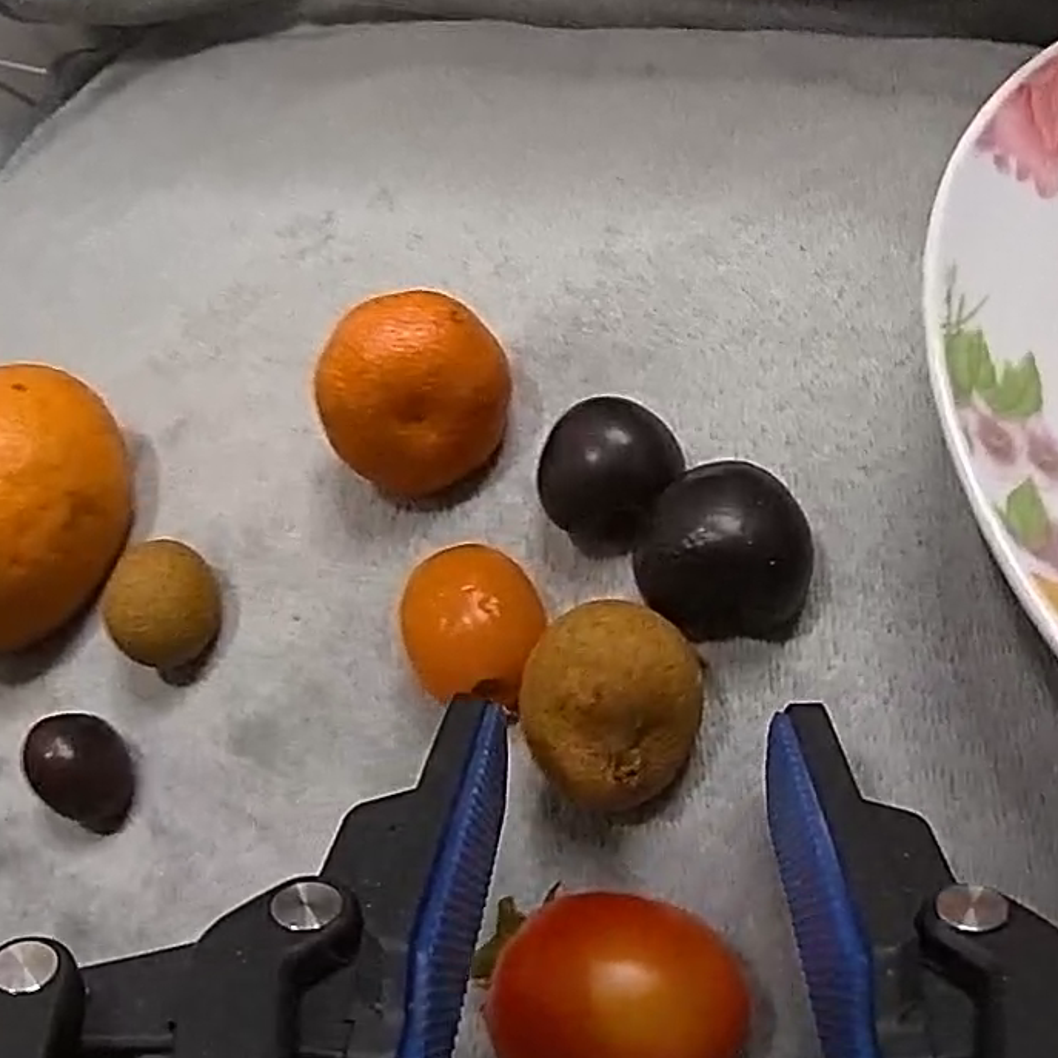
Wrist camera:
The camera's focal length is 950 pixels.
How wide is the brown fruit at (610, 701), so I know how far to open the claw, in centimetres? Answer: 2.6 centimetres
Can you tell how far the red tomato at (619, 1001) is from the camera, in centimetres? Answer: 10.0 centimetres
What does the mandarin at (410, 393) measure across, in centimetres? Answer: 3.6 centimetres
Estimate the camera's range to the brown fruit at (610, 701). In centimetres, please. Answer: 12.4 centimetres
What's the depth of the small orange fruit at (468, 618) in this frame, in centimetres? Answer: 14.3 centimetres
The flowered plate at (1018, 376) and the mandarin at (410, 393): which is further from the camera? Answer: the mandarin
